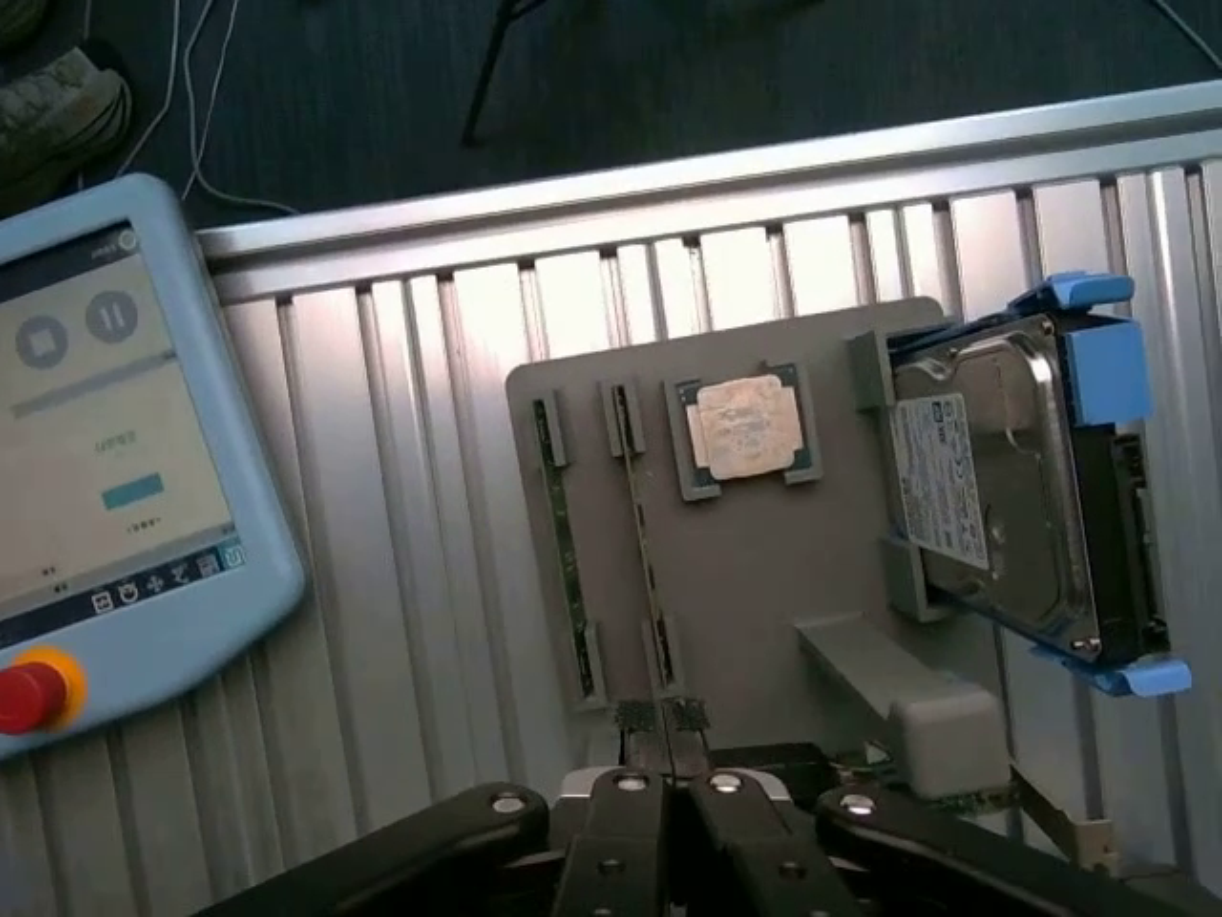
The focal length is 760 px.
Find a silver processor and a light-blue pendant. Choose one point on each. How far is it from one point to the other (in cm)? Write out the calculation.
Silver processor: at (739, 423), depth ≈ 33.8 cm
Light-blue pendant: at (115, 478), depth ≈ 33.6 cm
Offset in the image plane ≈ 28.2 cm
Depth offset = 33.8 − 33.6 = 0.2 cm
Straight-line distance = √(offset in the image plane² + depth offset²) = √(28.2² + 0.2²) = 28.2 cm
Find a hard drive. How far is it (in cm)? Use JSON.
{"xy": [993, 495], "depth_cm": 24.4}
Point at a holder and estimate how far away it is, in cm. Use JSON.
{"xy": [841, 572], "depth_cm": 35.3}
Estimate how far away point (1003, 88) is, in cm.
114.6
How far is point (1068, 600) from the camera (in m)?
0.213
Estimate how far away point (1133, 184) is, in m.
0.352
